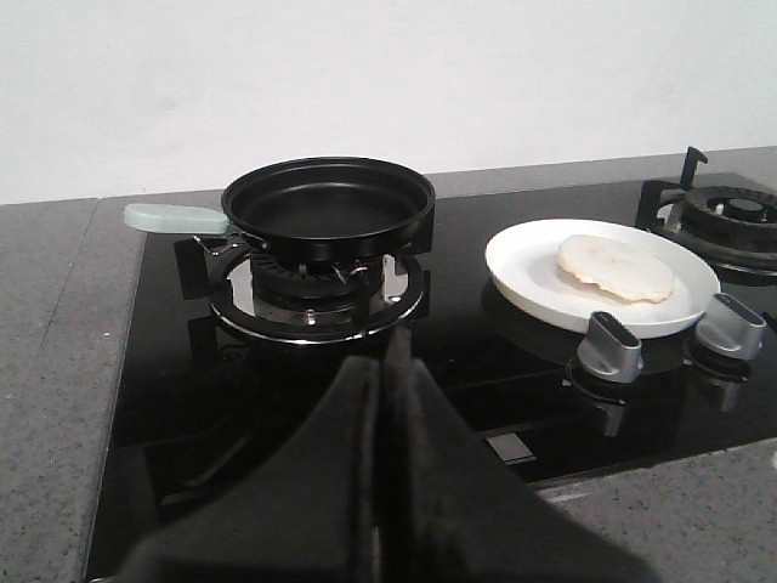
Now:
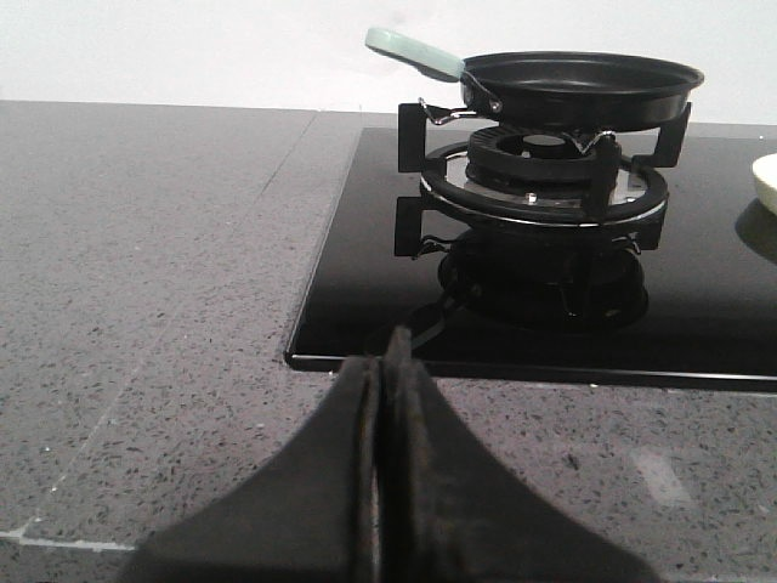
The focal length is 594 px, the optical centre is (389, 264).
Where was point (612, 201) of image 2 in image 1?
[379, 305]
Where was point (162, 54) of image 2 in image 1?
out of view
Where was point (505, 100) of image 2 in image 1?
[272, 241]
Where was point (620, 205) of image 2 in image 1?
[386, 311]
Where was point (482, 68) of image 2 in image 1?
[252, 184]
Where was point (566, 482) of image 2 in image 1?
out of view
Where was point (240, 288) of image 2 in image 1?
[31, 492]
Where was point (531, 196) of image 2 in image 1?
[309, 312]
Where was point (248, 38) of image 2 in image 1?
[3, 135]
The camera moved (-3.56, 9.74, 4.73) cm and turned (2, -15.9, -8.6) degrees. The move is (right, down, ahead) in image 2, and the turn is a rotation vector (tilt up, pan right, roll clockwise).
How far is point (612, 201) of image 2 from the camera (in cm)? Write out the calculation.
Same point in image 1: (379, 305)
Lens distortion: small
Without the rotation = (379, 305) rotated by (-2, 15.9, 8.6) degrees = (539, 338)
Parallax in y = 338 - 201 = 137 px
Pixels from centre = 338 - 264 = 74 px
Depth = (focal length * move down - pixels from centre * move ahead) / parallax = (594 * 9.74 - 74 * 4.73) / 137 = (5785.56 - 350.02) / 137 = 5435.54 / 137 = 39.7 cm
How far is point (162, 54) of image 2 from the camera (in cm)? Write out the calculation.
Same point in image 1: out of view, so can't triangulate
Depth by eye ≈ 68.2 cm
